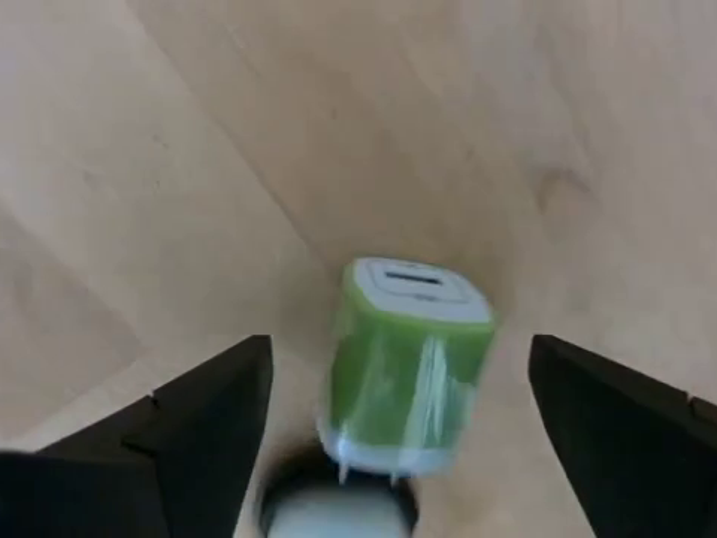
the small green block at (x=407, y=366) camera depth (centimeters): 9.1
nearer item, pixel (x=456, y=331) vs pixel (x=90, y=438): pixel (x=90, y=438)
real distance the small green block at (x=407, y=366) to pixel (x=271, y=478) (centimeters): 7.2
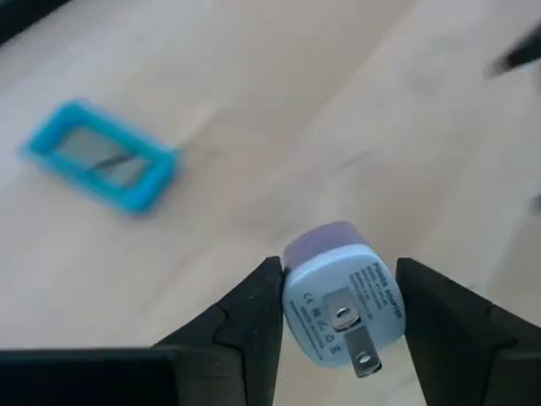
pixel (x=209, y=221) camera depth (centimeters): 19.5
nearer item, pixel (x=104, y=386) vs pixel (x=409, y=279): pixel (x=104, y=386)
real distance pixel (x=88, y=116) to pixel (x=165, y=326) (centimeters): 11.0
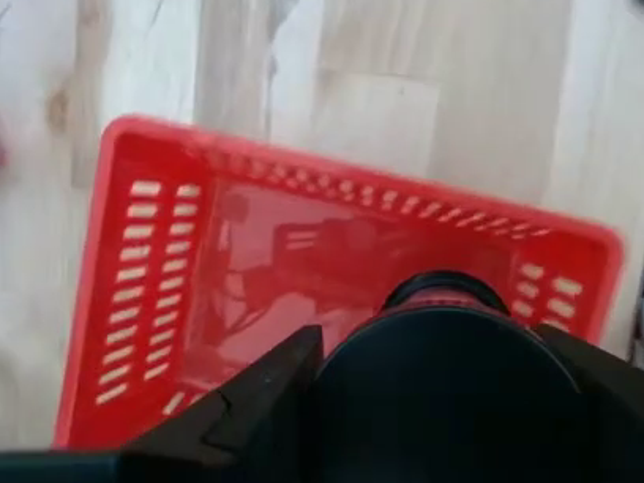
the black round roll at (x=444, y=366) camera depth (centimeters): 7.2
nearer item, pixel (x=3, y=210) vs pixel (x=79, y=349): pixel (x=79, y=349)
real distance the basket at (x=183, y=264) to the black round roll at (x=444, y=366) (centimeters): 13.7
